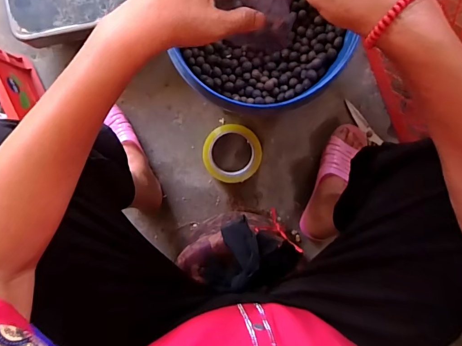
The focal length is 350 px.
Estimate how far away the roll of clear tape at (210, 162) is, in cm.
67.7
